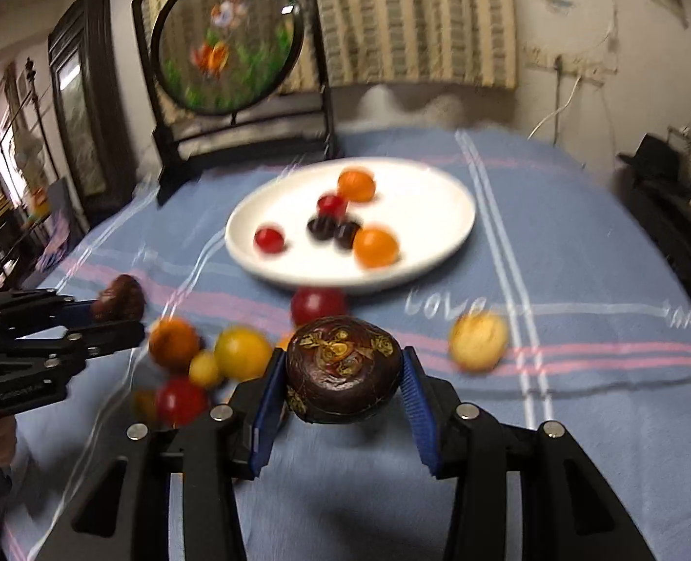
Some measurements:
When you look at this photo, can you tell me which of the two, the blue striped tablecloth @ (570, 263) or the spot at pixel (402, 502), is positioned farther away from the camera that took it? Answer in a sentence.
Checking the blue striped tablecloth @ (570, 263) against the spot at pixel (402, 502), the farther from the camera turns out to be the blue striped tablecloth @ (570, 263).

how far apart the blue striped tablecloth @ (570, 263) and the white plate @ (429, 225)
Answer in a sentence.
The real-world distance between the blue striped tablecloth @ (570, 263) and the white plate @ (429, 225) is approximately 147 mm.

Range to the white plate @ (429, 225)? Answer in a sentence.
From the viewpoint of this photo, the white plate @ (429, 225) is 292 mm away.

